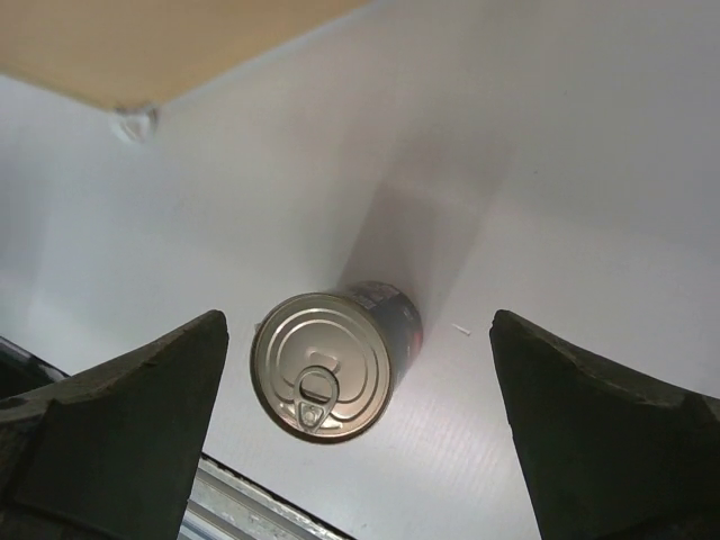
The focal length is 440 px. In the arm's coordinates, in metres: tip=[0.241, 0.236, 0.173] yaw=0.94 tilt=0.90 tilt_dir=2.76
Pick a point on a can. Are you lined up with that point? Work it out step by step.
Can: pixel (333, 351)
Going straight down, the gripper lands at: (426, 288)
Error right in the picture ~ -0.030 m
Error up in the picture ~ -0.024 m
Picture right, in the arm's axes = (cos(yaw), sin(yaw)) = (cos(0.94), sin(0.94)) = (0.590, 0.808)
Picture up, in the arm's axes = (-sin(yaw), cos(yaw)) = (-0.808, 0.590)
Move = error right * picture right + error up * picture up = -0.030 * (0.590, 0.808) + (-0.024) * (-0.808, 0.590) = (0.002, -0.038) m
Target = tip + move = (0.241, 0.236) + (0.002, -0.038) = (0.243, 0.198) m
Length of the move = sqrt(0.002**2 + (-0.038)**2) = 0.038 m
Lined up (within 0.02 m)? 0.038 >= 0.02, so no
